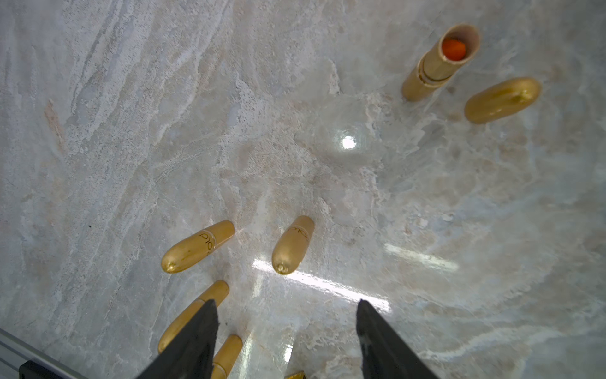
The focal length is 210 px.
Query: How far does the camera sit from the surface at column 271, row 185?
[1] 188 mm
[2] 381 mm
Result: 1
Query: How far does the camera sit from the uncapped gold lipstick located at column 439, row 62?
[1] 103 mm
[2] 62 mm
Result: 1
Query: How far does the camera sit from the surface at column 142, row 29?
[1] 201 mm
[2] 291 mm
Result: 1
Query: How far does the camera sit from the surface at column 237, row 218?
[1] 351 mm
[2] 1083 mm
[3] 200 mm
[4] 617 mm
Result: 3
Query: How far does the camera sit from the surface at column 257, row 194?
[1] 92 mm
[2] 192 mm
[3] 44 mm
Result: 2
